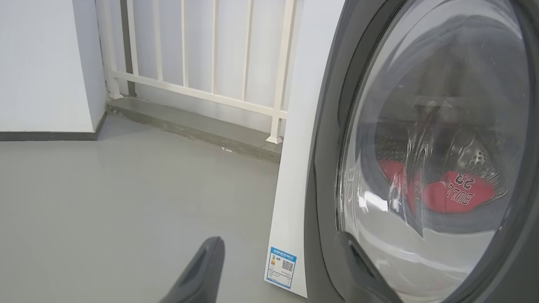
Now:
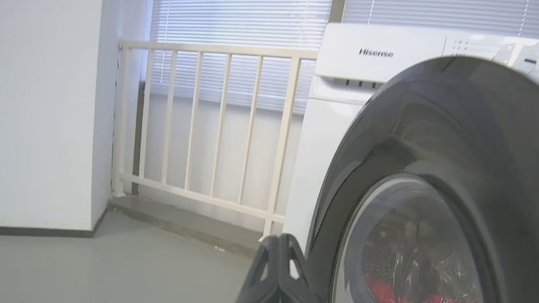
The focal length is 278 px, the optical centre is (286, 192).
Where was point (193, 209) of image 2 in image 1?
[195, 109]
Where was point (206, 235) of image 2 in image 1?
[211, 135]
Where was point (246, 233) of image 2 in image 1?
[252, 133]
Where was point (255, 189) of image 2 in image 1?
[259, 83]
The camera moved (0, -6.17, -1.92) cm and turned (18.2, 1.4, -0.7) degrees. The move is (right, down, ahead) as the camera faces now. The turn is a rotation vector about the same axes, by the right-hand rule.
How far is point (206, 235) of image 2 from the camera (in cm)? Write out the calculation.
Match in image 1: (211, 135)
Lens distortion: small
Corrected for the turn = (211, 135) rotated by (-18.2, -1.4, 0.7) degrees = (205, 223)
Disparity in y = 223 - 235 = -12 px
Pixels from centre = 223 - 192 = 31 px
Depth = (focal length · move down - pixels from centre · move ahead) / disparity = (278 · (-6.17) - 31 · (-1.92)) / (-12) = (-1715.26 - (-59.52)) / (-12) = -1655.74 / (-12) = 138.0 cm
